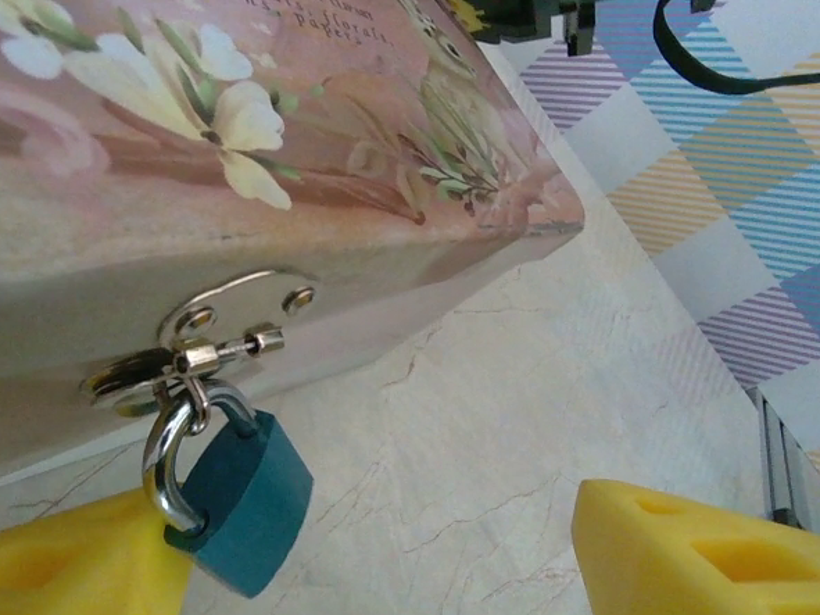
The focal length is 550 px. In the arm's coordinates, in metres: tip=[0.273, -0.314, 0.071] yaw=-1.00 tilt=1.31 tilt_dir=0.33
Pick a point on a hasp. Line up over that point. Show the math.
Hasp: at (204, 332)
Where the gripper would land: (230, 584)
Offset right in the picture: about -0.042 m
Offset up in the picture: about 0.008 m
Picture right, in the arm's axes = (cos(yaw), sin(yaw)) = (cos(-1.00), sin(-1.00)) = (0.540, -0.841)
Picture up, in the arm's axes = (-sin(yaw), cos(yaw)) = (0.841, 0.540)
Move = offset right * picture right + offset up * picture up = -0.042 * (0.540, -0.841) + 0.008 * (0.841, 0.540) = (-0.016, 0.040) m
New position = tip + move = (0.273, -0.314) + (-0.016, 0.040) = (0.257, -0.274) m
Distance to move = sqrt((-0.016)^2 + 0.040^2) = 0.043 m
Lined up before the move (within 0.02 m)? 0.043 >= 0.02, so no
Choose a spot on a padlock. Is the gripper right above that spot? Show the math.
Padlock: at (242, 504)
Where the gripper would land: (230, 584)
Offset right in the picture: about -0.025 m (measured parallel to the ground, though from here the point appears right of the landing spot)
Offset up in the picture: about -0.006 m (measured parallel to the ground, though from here the point appears above the landing spot)
Picture right, in the arm's axes = (cos(yaw), sin(yaw)) = (cos(-1.00), sin(-1.00)) = (0.540, -0.841)
Picture up, in the arm's axes = (-sin(yaw), cos(yaw)) = (0.841, 0.540)
Move = offset right * picture right + offset up * picture up = -0.025 * (0.540, -0.841) + (-0.006) * (0.841, 0.540) = (-0.019, 0.018) m
New position = tip + move = (0.273, -0.314) + (-0.019, 0.018) = (0.254, -0.296) m
Distance to move = sqrt((-0.019)^2 + 0.018^2) = 0.026 m
Lined up (within 0.02 m)? 0.026 >= 0.02, so no
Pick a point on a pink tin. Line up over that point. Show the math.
Pink tin: at (221, 136)
Where the gripper would land: (230, 584)
Offset right in the picture: about -0.053 m
Offset up in the picture: about 0.021 m
Picture right, in the arm's axes = (cos(yaw), sin(yaw)) = (cos(-1.00), sin(-1.00)) = (0.540, -0.841)
Picture up, in the arm's axes = (-sin(yaw), cos(yaw)) = (0.841, 0.540)
Move = offset right * picture right + offset up * picture up = -0.053 * (0.540, -0.841) + 0.021 * (0.841, 0.540) = (-0.011, 0.056) m
New position = tip + move = (0.273, -0.314) + (-0.011, 0.056) = (0.262, -0.258) m
Distance to move = sqrt((-0.011)^2 + 0.056^2) = 0.057 m
Lined up before the move (within 0.02 m)? 0.057 >= 0.02, so no
